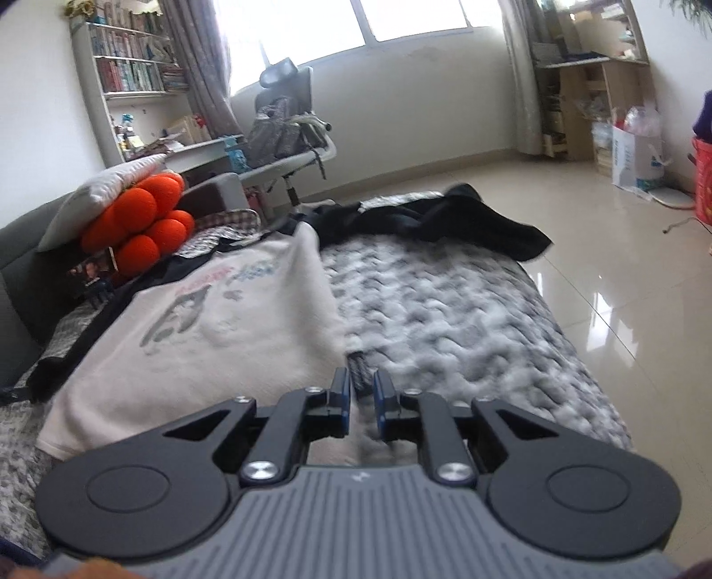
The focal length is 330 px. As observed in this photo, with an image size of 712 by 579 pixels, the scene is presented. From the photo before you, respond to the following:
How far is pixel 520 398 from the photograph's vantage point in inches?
6.31

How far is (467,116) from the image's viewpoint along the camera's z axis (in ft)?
6.788

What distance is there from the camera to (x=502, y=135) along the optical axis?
6.919 feet

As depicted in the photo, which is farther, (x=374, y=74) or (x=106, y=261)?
(x=374, y=74)

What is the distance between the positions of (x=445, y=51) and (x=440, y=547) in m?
2.612

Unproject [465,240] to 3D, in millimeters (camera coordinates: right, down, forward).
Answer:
(112, -58, 327)

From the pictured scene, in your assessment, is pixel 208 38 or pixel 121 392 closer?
pixel 121 392

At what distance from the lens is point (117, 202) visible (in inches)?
27.61

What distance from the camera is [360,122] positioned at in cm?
215.2

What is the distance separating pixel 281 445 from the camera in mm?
63

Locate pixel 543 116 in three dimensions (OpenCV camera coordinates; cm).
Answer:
(131.4, -127.1, 181.7)

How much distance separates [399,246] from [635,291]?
2.797 feet

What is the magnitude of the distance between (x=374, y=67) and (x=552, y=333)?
238.5cm

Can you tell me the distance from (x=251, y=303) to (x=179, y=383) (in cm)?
11.6

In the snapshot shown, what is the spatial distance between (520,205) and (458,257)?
138.1cm

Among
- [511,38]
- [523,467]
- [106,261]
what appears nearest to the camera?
[523,467]

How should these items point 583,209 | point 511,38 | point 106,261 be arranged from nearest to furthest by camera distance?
1. point 106,261
2. point 583,209
3. point 511,38

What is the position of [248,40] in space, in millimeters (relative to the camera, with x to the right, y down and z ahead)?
(-816, -1918, 1835)

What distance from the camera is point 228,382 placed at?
0.231 meters

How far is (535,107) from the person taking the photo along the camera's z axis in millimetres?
1771

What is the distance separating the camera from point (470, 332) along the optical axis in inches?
8.13

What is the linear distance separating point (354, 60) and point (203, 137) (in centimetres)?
119.7

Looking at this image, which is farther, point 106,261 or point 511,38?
point 511,38
